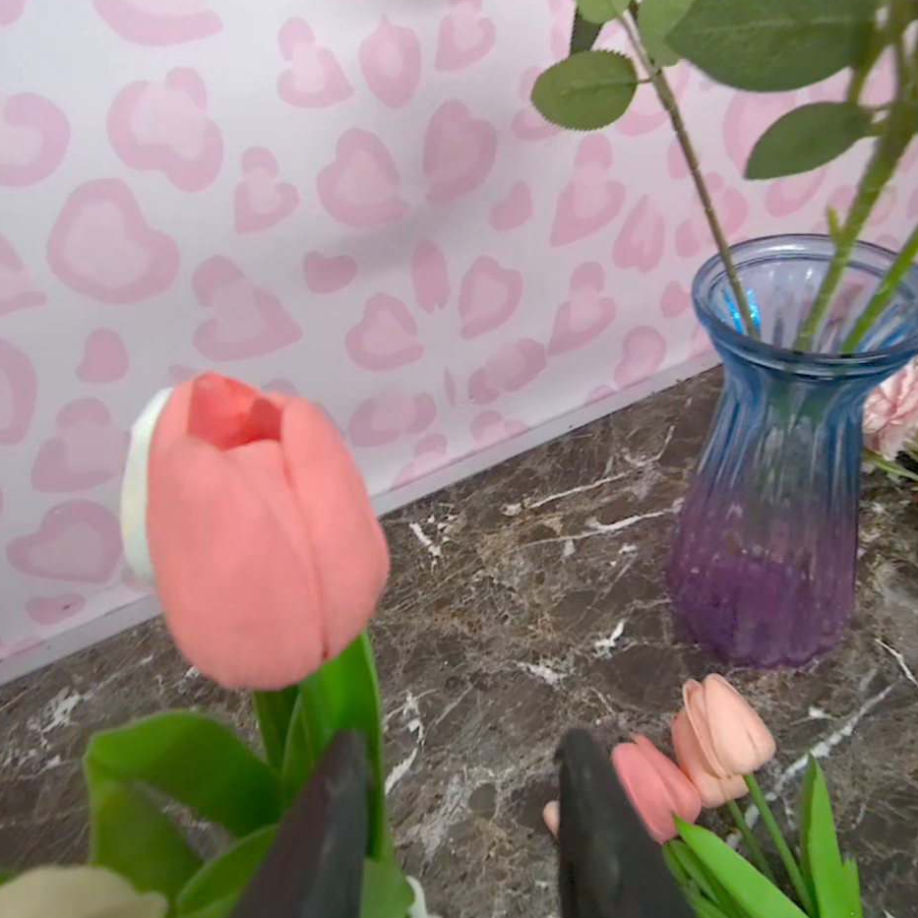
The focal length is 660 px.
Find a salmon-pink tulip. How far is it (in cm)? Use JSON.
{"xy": [248, 519], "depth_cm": 8.9}
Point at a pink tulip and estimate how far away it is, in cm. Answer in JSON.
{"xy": [661, 793], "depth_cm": 32.1}
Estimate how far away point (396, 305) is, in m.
0.496
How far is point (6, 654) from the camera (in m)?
0.489
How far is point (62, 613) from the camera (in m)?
0.503
